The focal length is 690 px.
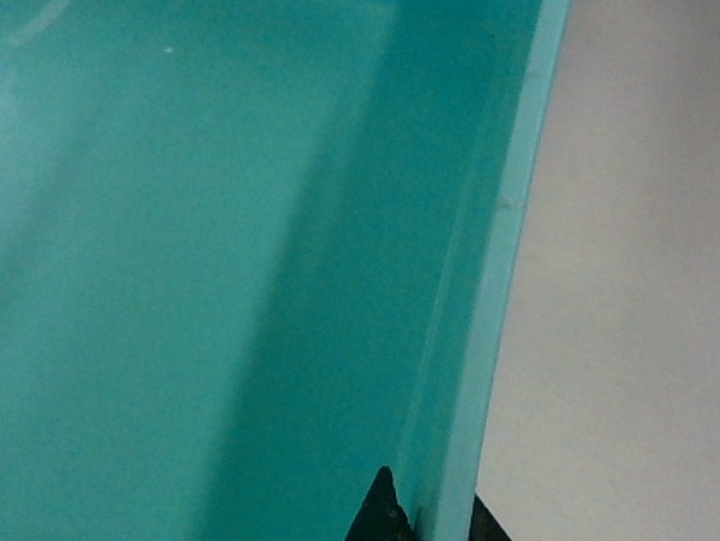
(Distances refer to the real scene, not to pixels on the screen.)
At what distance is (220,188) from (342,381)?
66 mm

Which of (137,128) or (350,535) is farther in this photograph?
(137,128)

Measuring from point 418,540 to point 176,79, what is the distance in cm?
17.1

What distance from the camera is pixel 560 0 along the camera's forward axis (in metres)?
0.093

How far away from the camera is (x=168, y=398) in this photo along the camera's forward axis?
0.172 m

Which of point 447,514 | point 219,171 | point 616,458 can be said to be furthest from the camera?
point 616,458

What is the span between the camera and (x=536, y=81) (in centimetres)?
8.6

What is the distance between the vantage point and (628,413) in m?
0.267

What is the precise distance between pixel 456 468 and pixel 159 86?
17.0 cm

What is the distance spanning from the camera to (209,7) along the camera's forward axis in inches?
8.65

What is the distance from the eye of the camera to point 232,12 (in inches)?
8.61

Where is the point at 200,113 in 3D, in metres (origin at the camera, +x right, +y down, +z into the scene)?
(-0.047, -0.046, 0.206)

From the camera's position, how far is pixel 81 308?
18.3 centimetres

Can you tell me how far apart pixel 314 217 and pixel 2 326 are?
89 millimetres

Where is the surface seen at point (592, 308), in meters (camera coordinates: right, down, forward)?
(0.099, 0.016, 0.292)

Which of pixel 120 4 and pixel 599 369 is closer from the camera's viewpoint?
pixel 120 4

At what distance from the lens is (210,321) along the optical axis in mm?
181

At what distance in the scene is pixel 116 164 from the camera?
20.0 cm

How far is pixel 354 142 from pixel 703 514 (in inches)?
7.33

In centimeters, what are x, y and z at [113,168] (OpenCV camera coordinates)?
(-7.1, -2.9, 20.0)

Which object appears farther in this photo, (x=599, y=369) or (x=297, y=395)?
(x=599, y=369)

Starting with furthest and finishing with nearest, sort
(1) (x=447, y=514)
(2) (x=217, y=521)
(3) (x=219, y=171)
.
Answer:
1. (3) (x=219, y=171)
2. (2) (x=217, y=521)
3. (1) (x=447, y=514)

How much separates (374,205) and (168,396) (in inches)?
2.97
